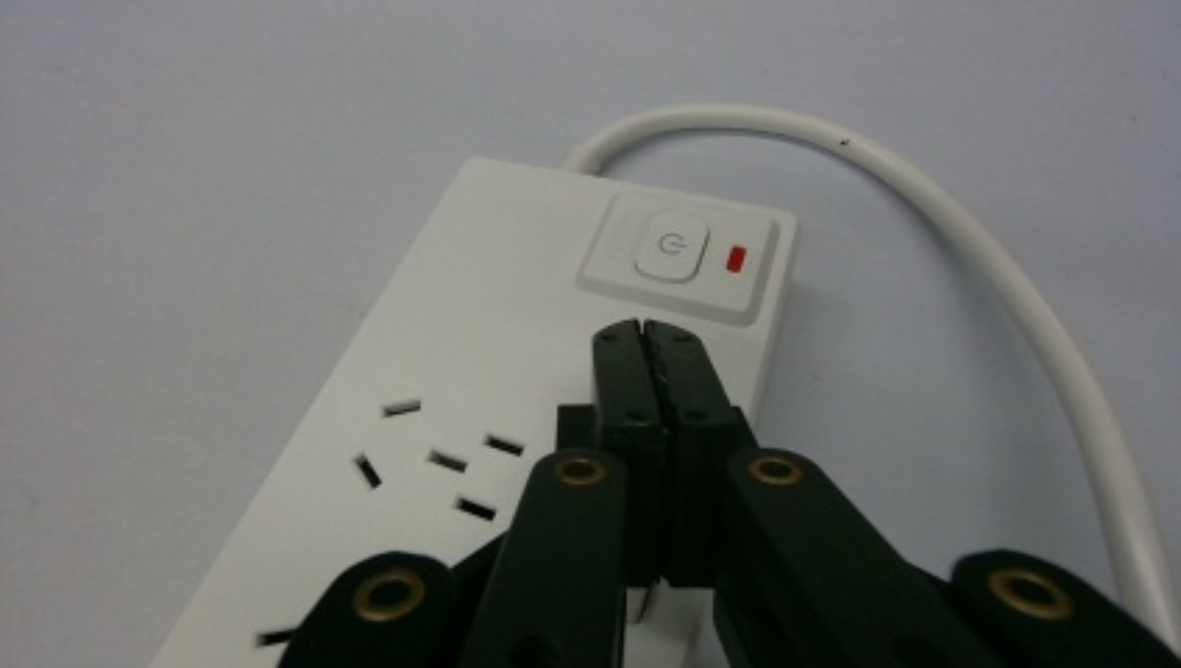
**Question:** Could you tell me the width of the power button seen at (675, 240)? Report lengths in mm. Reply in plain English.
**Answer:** Roughly 13 millimeters.

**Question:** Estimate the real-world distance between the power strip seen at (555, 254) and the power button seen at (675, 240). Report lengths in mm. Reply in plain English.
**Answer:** 27 millimeters

